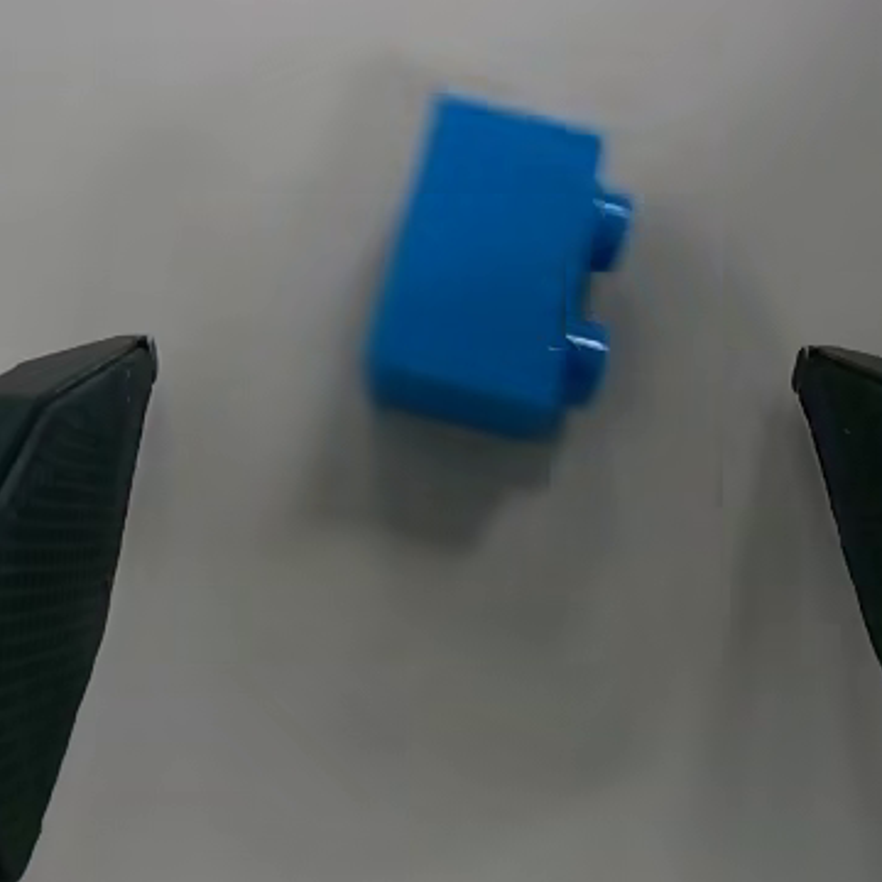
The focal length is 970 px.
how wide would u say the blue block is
Around 0.021 m
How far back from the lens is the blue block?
Around 0.102 m
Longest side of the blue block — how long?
Around 0.036 m
